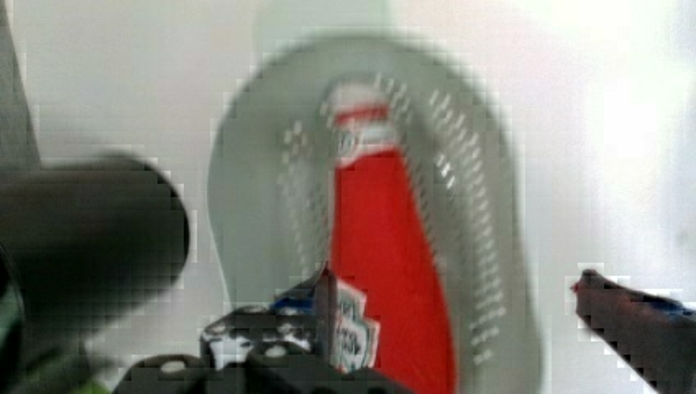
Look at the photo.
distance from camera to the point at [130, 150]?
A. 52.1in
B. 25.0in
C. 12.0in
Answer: C
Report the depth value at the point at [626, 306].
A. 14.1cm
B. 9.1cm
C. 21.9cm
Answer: A
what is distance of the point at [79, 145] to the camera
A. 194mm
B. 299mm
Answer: B
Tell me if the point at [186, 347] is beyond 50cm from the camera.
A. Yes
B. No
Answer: B
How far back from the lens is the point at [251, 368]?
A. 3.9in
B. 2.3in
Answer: A
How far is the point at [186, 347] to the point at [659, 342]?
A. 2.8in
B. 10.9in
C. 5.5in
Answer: B
